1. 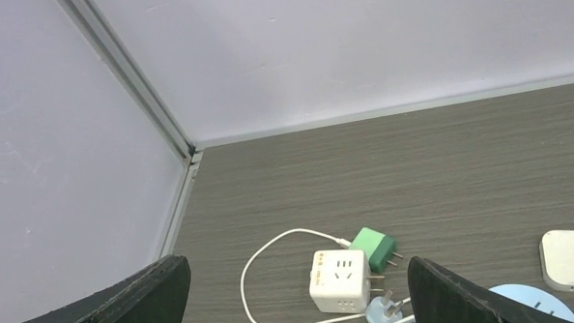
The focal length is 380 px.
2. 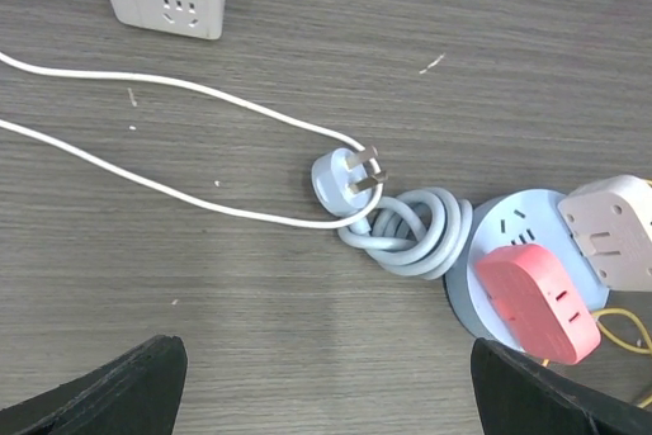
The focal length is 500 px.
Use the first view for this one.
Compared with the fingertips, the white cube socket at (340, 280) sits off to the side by 0.039 m right.
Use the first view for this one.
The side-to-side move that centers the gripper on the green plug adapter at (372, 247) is 0.081 m right.
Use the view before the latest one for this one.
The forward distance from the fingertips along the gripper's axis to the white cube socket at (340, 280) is 0.122 m.
